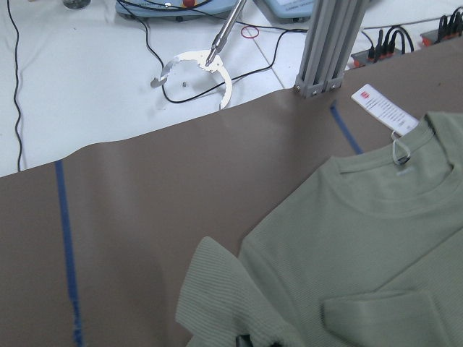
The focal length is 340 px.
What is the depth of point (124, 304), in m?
0.373
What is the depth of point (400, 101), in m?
0.547
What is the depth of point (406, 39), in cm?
79.5
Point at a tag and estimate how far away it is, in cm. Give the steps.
Pixel: (399, 121)
Edges: (358, 90), (411, 129)
Span in pixels = √((411 − 358)² + (129 − 90)²) = 66 px
True span ≈ 10.3 cm
Depth = focal length × true span / span in pixels = 340 × 10.3 / 66 = 53.1 cm
